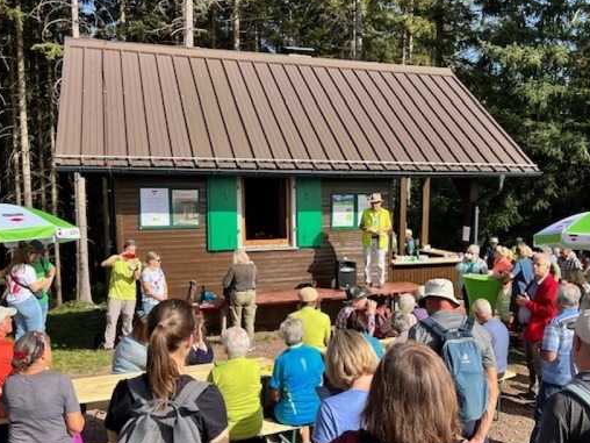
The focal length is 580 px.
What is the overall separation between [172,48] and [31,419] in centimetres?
1005

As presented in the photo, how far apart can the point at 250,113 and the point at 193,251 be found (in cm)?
306

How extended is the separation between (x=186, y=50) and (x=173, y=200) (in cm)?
421

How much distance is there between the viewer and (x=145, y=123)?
1060cm

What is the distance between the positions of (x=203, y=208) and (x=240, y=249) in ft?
3.40

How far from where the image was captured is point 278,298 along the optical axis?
10.3 meters

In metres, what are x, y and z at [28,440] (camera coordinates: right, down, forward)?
(-1.87, 1.53, 4.11)

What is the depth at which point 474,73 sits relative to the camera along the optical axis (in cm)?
2002

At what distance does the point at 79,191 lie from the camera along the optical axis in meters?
17.0

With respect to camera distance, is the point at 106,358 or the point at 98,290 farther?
the point at 98,290

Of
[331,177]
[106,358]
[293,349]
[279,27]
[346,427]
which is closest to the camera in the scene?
[346,427]

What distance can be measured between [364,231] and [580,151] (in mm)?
10142

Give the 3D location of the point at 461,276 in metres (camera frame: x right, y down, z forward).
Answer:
(2.84, 0.93, 9.77)

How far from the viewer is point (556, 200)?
1959 cm

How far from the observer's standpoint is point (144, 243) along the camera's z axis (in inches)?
400

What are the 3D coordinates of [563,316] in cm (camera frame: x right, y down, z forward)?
(223, 79, 470)

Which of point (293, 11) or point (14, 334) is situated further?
point (293, 11)

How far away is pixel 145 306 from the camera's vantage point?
932cm

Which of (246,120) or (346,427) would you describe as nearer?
(346,427)

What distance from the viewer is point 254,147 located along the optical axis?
35.0 feet

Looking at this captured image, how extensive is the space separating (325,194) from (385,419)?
951 centimetres

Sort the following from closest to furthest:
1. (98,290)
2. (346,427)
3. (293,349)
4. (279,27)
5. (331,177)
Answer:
(346,427)
(293,349)
(331,177)
(98,290)
(279,27)

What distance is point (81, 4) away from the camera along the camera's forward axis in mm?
20860
